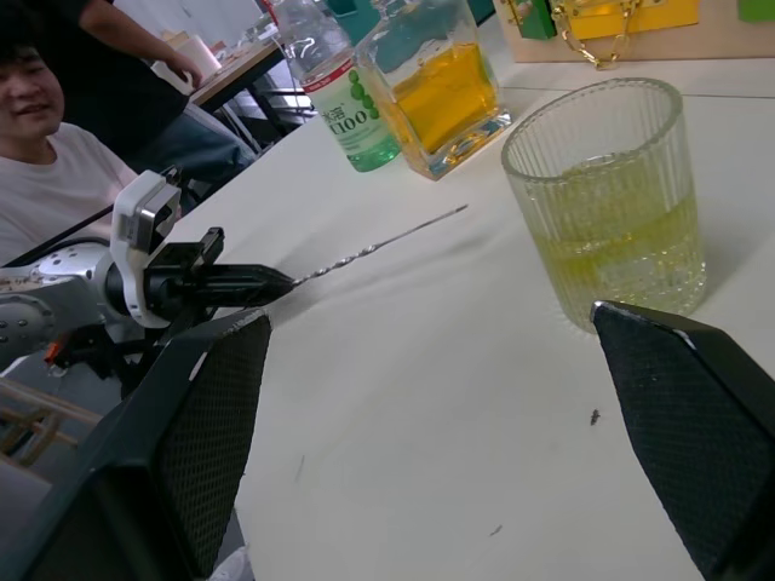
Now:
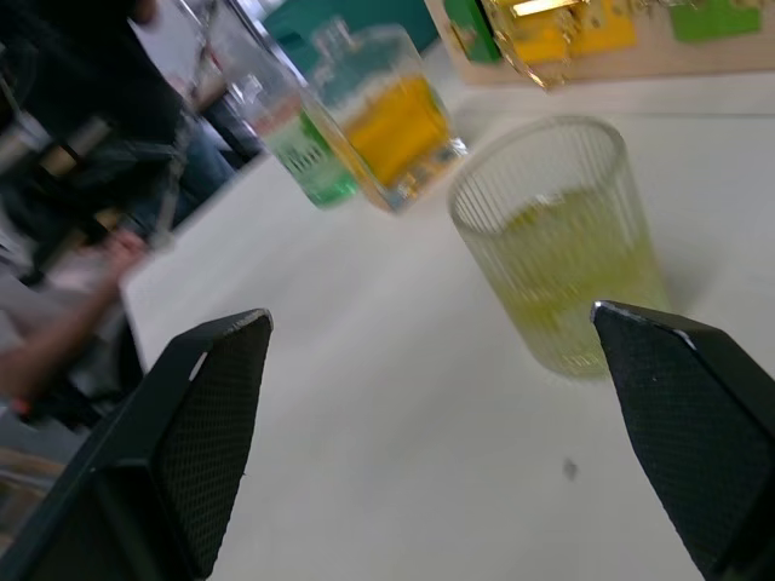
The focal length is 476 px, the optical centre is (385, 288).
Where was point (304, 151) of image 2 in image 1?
[350, 112]
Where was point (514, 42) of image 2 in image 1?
[569, 15]
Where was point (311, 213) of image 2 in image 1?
[351, 178]
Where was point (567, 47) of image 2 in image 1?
[624, 22]
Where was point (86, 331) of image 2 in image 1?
hidden
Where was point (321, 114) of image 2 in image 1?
[373, 74]
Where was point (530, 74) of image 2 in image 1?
[583, 51]
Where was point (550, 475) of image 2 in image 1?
[576, 421]
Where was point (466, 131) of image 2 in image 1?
[514, 104]
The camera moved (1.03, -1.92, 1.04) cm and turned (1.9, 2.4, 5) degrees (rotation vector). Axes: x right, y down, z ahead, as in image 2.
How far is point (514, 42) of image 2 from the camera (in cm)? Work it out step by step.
Same point in image 1: (569, 15)
Lens distortion: small
Corrected for the turn = (569, 15) rotated by (-1.9, -2.4, -5) degrees = (520, 26)
Disparity in y = 26 - 42 = -16 px
Pixels from centre = 26 - 288 = -262 px
Depth = (focal length · move down - pixels from centre · move ahead) / disparity = (476 · (-1.92) - (-262) · 1.04) / (-16) = (-913.92 - (-272.48)) / (-16) = -641.44 / (-16) = 40.1 cm
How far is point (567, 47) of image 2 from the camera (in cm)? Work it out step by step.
Same point in image 1: (624, 22)
Lens distortion: small
Corrected for the turn = (624, 22) rotated by (-1.9, -2.4, -5) degrees = (573, 29)
Disparity in y = 29 - 47 = -18 px
Pixels from centre = 29 - 288 = -259 px
Depth = (focal length · move down - pixels from centre · move ahead) / disparity = (476 · (-1.92) - (-259) · 1.04) / (-18) = (-913.92 - (-269.36)) / (-18) = -644.56 / (-18) = 35.8 cm
